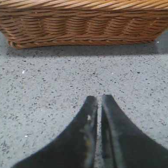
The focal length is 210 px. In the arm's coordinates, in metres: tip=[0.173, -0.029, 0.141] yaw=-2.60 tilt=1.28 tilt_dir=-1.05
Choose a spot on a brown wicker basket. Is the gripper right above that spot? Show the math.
Brown wicker basket: pixel (81, 8)
Spot straight below the gripper: (93, 156)
Gap right in the picture ≈ -0.016 m
Gap up in the picture ≈ 0.102 m
Picture right, in the arm's axes = (cos(yaw), sin(yaw)) = (cos(-2.60), sin(-2.60)) = (-0.857, -0.516)
Picture up, in the arm's axes = (-sin(yaw), cos(yaw)) = (0.516, -0.857)
Move = gap right · picture right + gap up · picture up = -0.016 · (-0.857, -0.516) + 0.102 · (0.516, -0.857) = (0.066, -0.079) m
New position = tip + move = (0.173, -0.029) + (0.066, -0.079) = (0.239, -0.108) m
Length of the move = √(0.066² + (-0.079)²) = 0.103 m
Lined up (within 0.02 m)? 0.103 ≥ 0.02, so no
